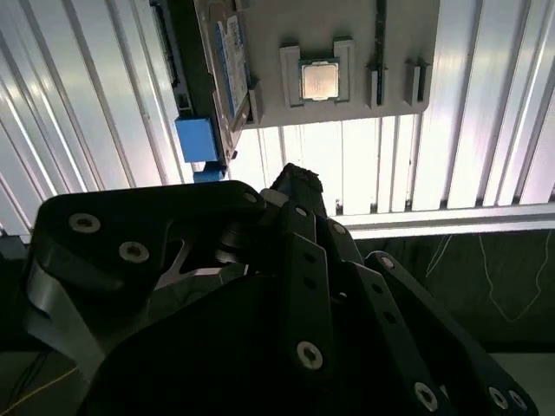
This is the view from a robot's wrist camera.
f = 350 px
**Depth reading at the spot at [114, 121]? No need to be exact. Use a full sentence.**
The z-distance from the camera to the spot at [114, 121] is 36 cm.

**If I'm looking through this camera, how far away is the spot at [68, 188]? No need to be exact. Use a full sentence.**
Relative to the camera, the spot at [68, 188] sits at a depth of 41 cm.

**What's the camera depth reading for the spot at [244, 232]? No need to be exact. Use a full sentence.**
The spot at [244, 232] has a depth from the camera of 11 cm.

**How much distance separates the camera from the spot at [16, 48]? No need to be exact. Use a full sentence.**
The distance between the camera and the spot at [16, 48] comes out to 33 cm.

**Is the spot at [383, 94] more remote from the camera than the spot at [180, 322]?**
Yes

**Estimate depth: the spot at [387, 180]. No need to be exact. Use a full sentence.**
The spot at [387, 180] is at a depth of 39 cm.

